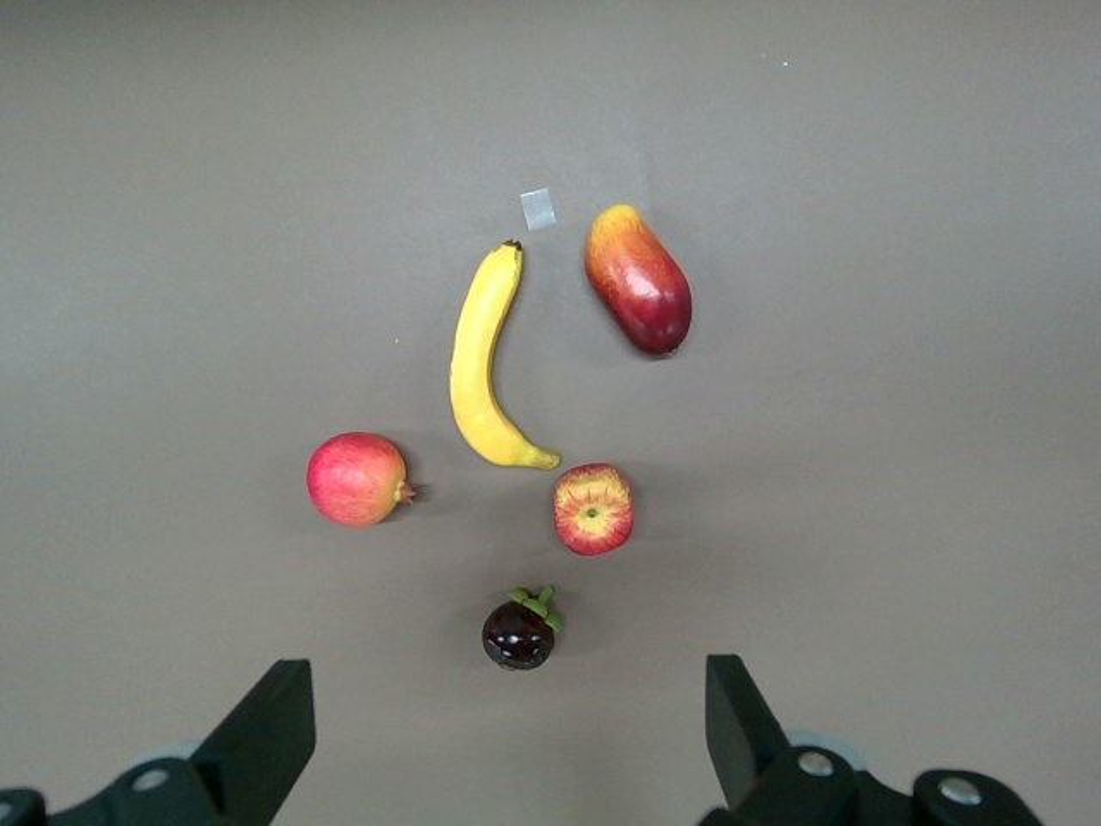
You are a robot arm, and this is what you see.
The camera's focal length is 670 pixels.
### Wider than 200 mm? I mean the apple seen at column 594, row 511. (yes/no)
no

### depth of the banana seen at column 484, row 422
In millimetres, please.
550

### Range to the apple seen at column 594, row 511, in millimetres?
529

